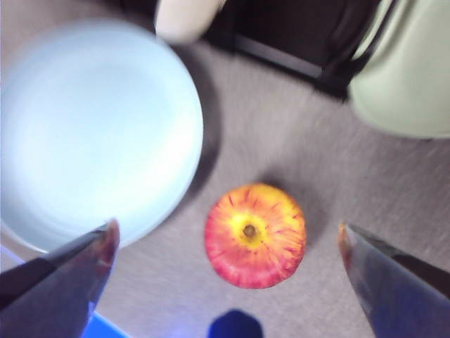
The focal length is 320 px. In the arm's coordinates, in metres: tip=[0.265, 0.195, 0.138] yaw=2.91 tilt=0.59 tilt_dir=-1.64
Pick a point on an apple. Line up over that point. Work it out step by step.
Apple: at (255, 232)
Going straight down, the gripper lands at: (239, 231)
Offset right in the image ~ 0.009 m
Offset up in the image ~ -0.001 m
Image right, in the arm's axes = (cos(yaw), sin(yaw)) = (cos(2.91), sin(2.91)) = (-0.973, 0.230)
Image up, in the arm's axes = (-sin(yaw), cos(yaw)) = (-0.230, -0.973)
Move = offset right * image right + offset up * image up = 0.009 * (-0.973, 0.230) + (-0.001) * (-0.230, -0.973) = (-0.009, 0.003) m
New position = tip + move = (0.265, 0.195) + (-0.009, 0.003) = (0.256, 0.198) m
Length of the move = sqrt((-0.009)**2 + 0.003**2) = 0.009 m
Lined up to begin with (within 0.02 m)? 0.009 < 0.02, so yes
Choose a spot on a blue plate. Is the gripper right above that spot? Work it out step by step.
Blue plate: at (102, 122)
Going straight down, the gripper lands at: (239, 231)
Offset right in the image ~ -0.125 m
Offset up in the image ~ 0.092 m
Image right, in the arm's axes = (cos(yaw), sin(yaw)) = (cos(2.91), sin(2.91)) = (-0.973, 0.230)
Image up, in the arm's axes = (-sin(yaw), cos(yaw)) = (-0.230, -0.973)
Move = offset right * image right + offset up * image up = -0.125 * (-0.973, 0.230) + 0.092 * (-0.230, -0.973) = (0.100, -0.118) m
New position = tip + move = (0.265, 0.195) + (0.100, -0.118) = (0.365, 0.077) m
Length of the move = sqrt(0.100**2 + (-0.118)**2) = 0.155 m
Lined up (within 0.02 m)? 0.155 >= 0.02, so no
